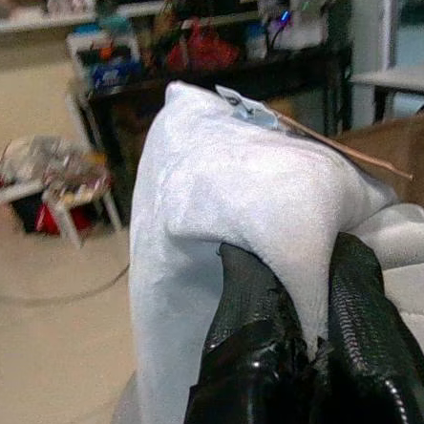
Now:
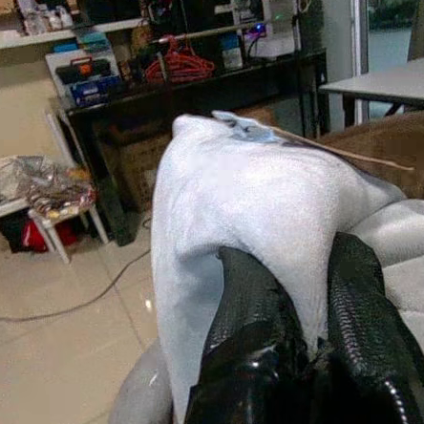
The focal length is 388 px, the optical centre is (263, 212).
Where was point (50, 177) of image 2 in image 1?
[65, 160]
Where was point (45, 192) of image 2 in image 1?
[60, 175]
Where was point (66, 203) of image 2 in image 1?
[80, 188]
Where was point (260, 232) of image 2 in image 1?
moved
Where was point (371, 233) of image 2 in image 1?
moved
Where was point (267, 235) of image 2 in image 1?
moved
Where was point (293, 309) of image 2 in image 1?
on the gripper
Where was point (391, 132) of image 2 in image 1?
out of view
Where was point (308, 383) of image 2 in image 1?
on the gripper
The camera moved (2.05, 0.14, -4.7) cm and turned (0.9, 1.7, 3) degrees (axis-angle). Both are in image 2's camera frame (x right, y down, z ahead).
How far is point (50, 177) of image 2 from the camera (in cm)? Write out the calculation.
Same point in image 1: (65, 160)
Lens distortion: small
Without the rotation = (65, 160) rotated by (-0.9, -1.7, -3) degrees = (48, 176)
Disparity in x = 48 - 50 = -2 px, too small to triangulate
Depth ≈ 169.8 cm
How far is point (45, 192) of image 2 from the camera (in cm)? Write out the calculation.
Same point in image 1: (60, 175)
Lens distortion: small
Without the rotation = (60, 175) rotated by (-0.9, -1.7, -3) degrees = (44, 192)
Disparity in x = 44 - 45 = -1 px, too small to triangulate
Depth ≈ 170.8 cm
